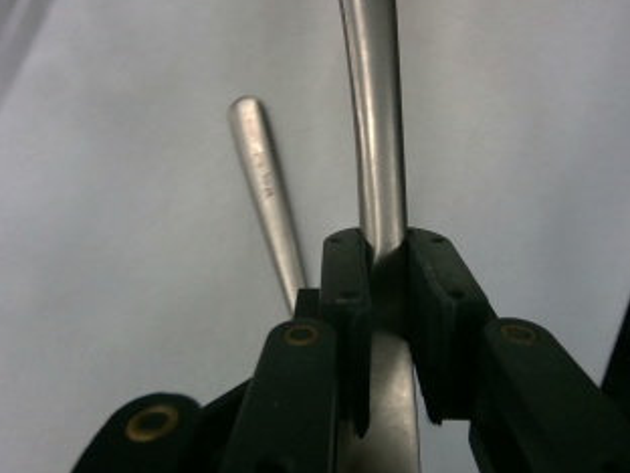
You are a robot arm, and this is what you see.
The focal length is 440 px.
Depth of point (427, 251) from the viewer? ~0.082 meters
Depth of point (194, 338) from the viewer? ~0.154 meters
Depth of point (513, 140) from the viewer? ~0.159 meters
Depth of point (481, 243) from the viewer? ~0.155 meters
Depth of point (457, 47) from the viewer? ~0.162 meters
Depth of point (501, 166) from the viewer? ~0.158 meters
